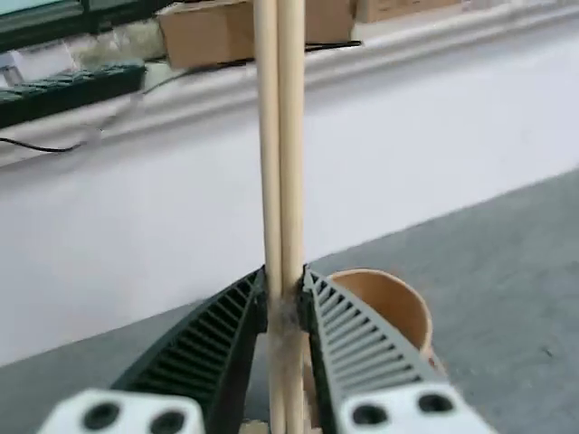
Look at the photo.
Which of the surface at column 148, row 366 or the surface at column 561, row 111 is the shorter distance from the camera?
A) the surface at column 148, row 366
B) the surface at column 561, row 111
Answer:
A)
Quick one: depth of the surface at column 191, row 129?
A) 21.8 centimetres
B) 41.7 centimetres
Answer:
B)
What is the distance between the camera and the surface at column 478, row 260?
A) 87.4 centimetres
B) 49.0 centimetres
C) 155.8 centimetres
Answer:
B)
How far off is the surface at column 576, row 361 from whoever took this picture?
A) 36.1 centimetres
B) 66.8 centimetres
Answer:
A)
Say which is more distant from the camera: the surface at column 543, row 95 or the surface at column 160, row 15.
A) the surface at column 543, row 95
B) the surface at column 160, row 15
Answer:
A)
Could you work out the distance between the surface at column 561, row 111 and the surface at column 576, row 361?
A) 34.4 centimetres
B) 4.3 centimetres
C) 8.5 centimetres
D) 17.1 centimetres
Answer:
A)
